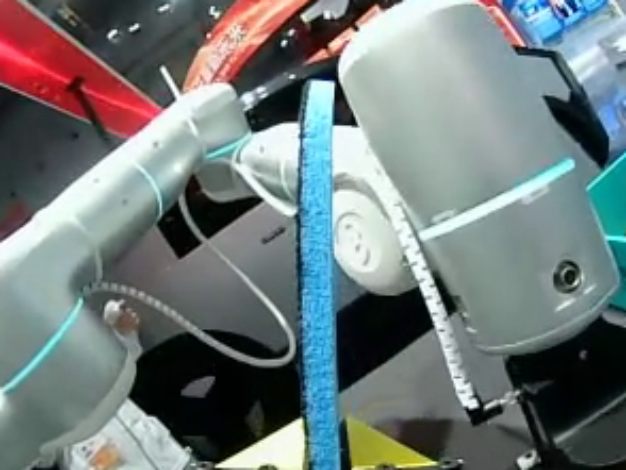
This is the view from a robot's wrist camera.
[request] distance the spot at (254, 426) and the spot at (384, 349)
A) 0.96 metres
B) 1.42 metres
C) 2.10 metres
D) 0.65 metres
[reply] A
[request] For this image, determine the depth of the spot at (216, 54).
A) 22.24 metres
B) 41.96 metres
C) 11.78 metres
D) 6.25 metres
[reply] D
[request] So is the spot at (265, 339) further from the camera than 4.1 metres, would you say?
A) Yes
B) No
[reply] B
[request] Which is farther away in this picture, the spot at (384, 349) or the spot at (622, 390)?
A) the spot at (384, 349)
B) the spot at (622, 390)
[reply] A
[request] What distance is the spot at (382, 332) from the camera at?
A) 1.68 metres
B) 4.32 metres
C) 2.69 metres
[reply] C
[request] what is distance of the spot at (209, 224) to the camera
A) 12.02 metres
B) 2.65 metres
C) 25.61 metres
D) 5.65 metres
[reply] B
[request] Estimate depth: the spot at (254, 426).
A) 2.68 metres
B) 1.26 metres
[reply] A
